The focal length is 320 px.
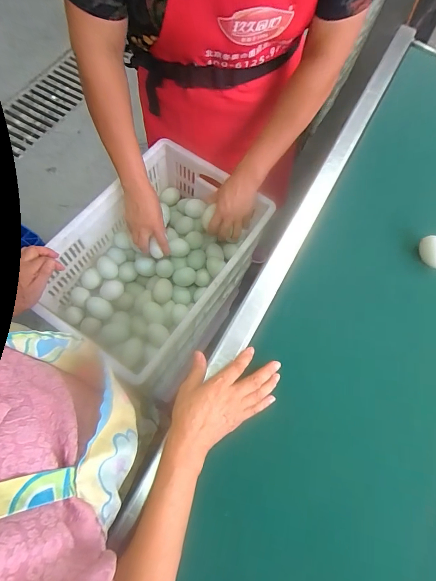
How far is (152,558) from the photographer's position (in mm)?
318

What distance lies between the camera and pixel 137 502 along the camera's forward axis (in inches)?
16.09

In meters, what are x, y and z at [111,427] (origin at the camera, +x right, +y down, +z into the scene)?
(-0.115, 0.147, 0.344)

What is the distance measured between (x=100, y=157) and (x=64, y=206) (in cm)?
33.9

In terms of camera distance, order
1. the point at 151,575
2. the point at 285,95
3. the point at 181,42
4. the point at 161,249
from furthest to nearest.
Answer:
the point at 161,249 > the point at 285,95 > the point at 181,42 > the point at 151,575

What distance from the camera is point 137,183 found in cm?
64.3

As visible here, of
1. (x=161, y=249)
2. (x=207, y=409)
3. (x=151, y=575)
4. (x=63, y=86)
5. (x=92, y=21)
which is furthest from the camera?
(x=63, y=86)

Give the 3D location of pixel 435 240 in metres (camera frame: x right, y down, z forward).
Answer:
(0.378, -0.088, 0.556)

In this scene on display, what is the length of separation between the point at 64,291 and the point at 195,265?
1.021 ft

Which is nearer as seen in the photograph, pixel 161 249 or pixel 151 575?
pixel 151 575

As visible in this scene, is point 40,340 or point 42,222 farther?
point 42,222

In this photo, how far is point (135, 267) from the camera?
0.763 m

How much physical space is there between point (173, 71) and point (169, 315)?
48.6 cm

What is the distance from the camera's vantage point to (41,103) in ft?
5.830

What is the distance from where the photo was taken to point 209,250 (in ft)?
2.544

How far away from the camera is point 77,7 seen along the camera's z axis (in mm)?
459

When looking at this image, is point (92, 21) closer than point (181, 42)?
Yes

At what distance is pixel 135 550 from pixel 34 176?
1741 millimetres

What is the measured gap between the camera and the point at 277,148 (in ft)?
2.075

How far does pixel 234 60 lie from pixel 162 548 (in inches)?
26.96

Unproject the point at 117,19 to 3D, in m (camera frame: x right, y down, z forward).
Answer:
(-0.149, -0.404, 0.477)

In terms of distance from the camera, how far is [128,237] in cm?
78.8

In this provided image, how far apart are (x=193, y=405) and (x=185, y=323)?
0.206 meters
